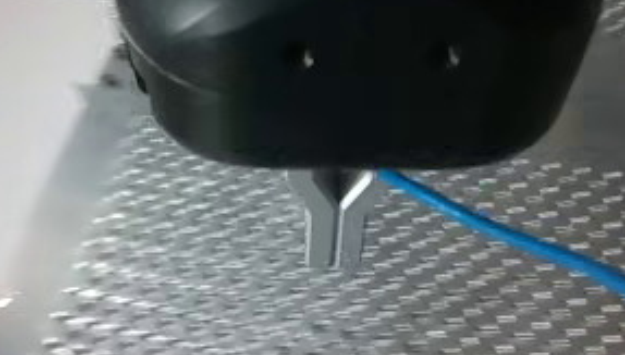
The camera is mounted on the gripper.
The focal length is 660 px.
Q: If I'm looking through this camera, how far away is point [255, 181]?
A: 48.7 cm.
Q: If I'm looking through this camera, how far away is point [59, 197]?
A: 49.7 cm.
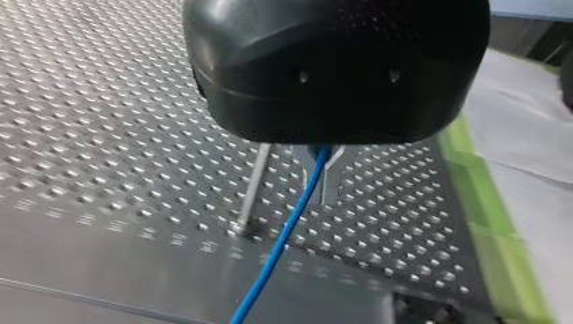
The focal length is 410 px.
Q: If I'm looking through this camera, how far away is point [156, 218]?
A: 28.3 cm.
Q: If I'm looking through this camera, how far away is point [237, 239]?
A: 28.7 cm.
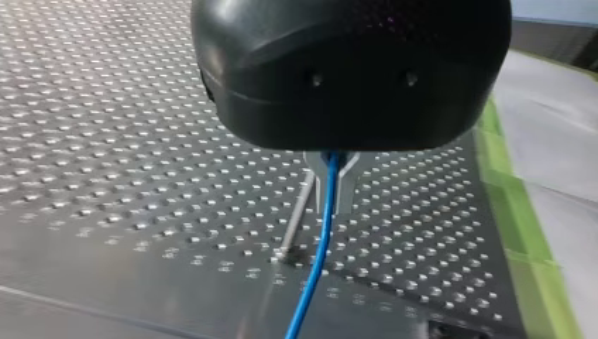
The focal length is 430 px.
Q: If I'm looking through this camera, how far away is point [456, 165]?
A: 47.0 cm.
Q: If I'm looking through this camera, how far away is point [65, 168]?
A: 33.5 cm.
